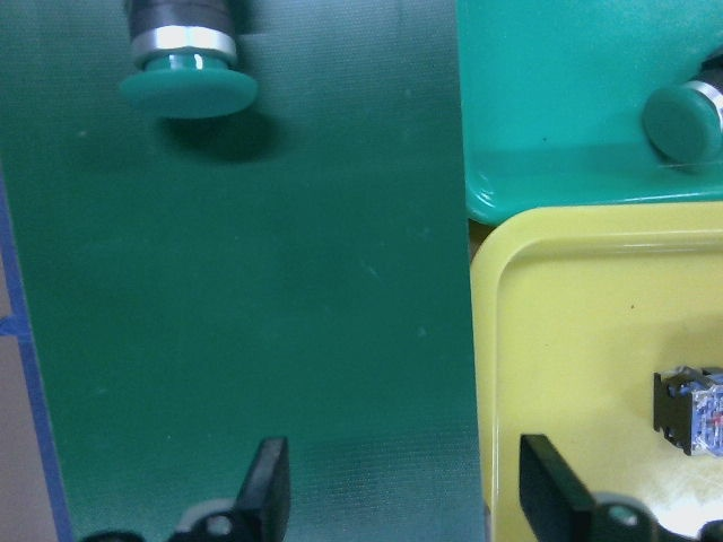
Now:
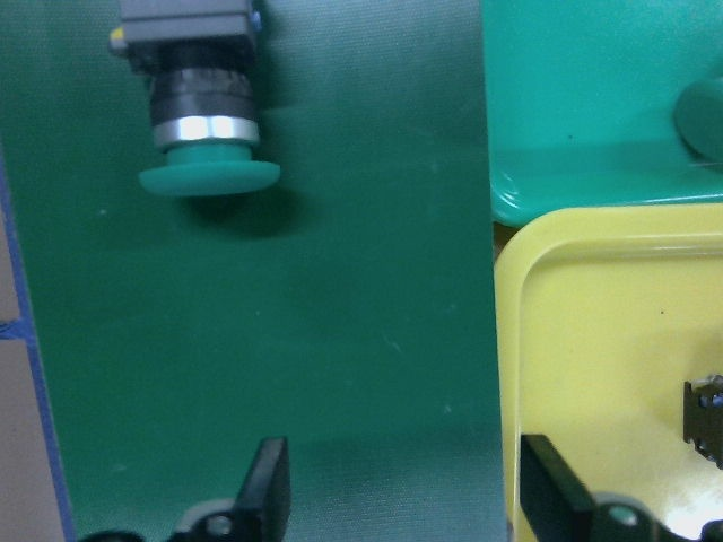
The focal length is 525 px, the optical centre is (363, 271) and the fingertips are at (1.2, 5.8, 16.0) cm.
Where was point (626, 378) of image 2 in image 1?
[599, 370]
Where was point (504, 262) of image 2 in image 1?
[480, 260]
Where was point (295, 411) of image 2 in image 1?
[286, 404]
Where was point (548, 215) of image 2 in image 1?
[523, 213]
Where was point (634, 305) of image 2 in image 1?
[606, 300]
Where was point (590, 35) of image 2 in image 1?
[563, 41]
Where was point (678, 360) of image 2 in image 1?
[648, 353]
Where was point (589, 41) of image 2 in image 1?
[562, 46]
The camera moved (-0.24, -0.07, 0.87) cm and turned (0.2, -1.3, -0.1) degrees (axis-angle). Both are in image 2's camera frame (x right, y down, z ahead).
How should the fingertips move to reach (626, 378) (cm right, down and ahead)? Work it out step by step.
In image 1: (599, 370)
Lens distortion: small
Corrected for the turn = (599, 370) rotated by (-0.2, 1.3, 0.1) degrees = (613, 373)
Disparity in x = 613 − 626 = -13 px
Pixels from centre = 613 − 363 = 250 px
Depth = (focal length × move right − pixels from centre × move ahead) ÷ disparity = (525 × (-0.24) − 250 × 0.87) ÷ (-13) = (-126 − 217.5) ÷ (-13) = -343.5 ÷ (-13) = 26.4 cm
Right of the camera = (x − centre x) × depth ÷ focal length = (626 − 363) × 26.4 ÷ 525 = 13.2 cm
Down from the camera = (y − centre y) × depth ÷ focal length = (378 − 271) × 26.4 ÷ 525 = 5.4 cm
From the fingertips = (right, down, depth) − fingertips = (13.2, 5.4, 26.4) − (1.2, 5.8, 16.0) = (12.0, -0.4, 10.4) cm
Between the fingers? no
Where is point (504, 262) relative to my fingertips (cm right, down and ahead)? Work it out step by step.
In image 1: (480, 260)
Lens distortion: small
Corrected for the turn = (480, 260) rotated by (-0.2, 1.3, 0.1) degrees = (493, 262)
Disparity in x = 493 − 504 = -11 px
Pixels from centre = 493 − 363 = 130 px
Depth = (focal length × move right − pixels from centre × move ahead) ÷ disparity = (525 × (-0.24) − 130 × 0.87) ÷ (-11) = (-126 − 113.1) ÷ (-11) = -239.1 ÷ (-11) = 21.7 cm
Right of the camera = (x − centre x) × depth ÷ focal length = (504 − 363) × 21.7 ÷ 525 = 5.8 cm
Down from the camera = (y − centre y) × depth ÷ focal length = (262 − 271) × 21.7 ÷ 525 = -0.4 cm
From the fingertips = (right, down, depth) − fingertips = (5.8, -0.4, 21.7) − (1.2, 5.8, 16.0) = (4.6, -6.2, 5.7) cm
Between the fingers? no
